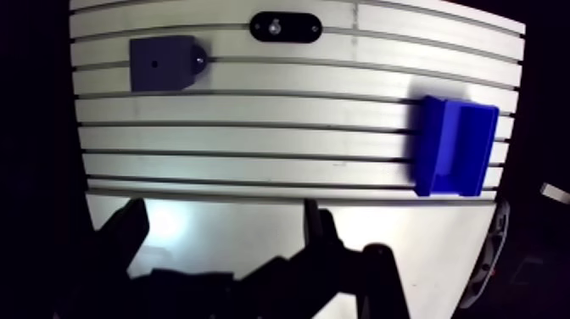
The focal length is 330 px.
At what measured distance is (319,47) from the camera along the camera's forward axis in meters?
0.455

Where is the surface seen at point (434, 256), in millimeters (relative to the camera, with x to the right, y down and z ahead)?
(308, 178, 586)

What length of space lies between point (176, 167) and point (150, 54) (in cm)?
20.2

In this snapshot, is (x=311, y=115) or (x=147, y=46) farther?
(x=311, y=115)

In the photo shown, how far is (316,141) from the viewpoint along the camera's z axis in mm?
510

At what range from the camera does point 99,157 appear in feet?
1.699

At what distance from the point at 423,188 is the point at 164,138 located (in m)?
0.426

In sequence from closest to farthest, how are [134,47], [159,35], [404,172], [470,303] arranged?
[134,47]
[159,35]
[404,172]
[470,303]

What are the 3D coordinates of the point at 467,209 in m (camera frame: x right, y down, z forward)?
(0.355, 0.078, 0.545)

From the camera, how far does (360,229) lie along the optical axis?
55.8 cm

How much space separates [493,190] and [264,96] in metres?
0.476

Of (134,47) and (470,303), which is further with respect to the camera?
(470,303)

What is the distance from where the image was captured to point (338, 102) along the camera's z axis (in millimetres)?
487

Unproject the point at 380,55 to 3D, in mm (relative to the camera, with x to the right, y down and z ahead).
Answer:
(150, -171, 458)

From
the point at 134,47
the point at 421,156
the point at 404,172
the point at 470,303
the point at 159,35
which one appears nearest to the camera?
the point at 134,47

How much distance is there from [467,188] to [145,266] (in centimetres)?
62.3

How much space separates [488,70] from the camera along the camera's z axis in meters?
0.460

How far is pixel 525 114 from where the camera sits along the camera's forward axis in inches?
46.57

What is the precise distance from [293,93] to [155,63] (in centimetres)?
21.0

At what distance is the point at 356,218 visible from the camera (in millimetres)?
550

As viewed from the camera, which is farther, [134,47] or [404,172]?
[404,172]

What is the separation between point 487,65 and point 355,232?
0.378 m

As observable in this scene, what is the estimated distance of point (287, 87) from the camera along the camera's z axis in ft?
1.566
